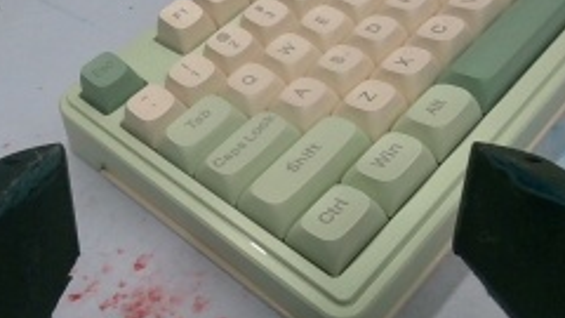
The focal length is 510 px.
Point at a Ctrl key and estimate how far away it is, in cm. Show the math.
Location: (342, 222)
Edge pixels: (308, 257), (367, 199)
Apparent size = √((367 - 308)² + (257 - 199)²) = 83 px
True size ≈ 2.1 cm
Depth = focal length · true size / apparent size = 510 · 2.1 / 83 = 12.9 cm
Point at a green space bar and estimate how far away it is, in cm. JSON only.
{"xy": [490, 64], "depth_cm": 15.4}
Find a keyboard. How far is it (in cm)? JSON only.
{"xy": [377, 45], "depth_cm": 16.9}
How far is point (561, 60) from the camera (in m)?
0.158
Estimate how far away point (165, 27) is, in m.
0.193
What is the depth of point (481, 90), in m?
0.151
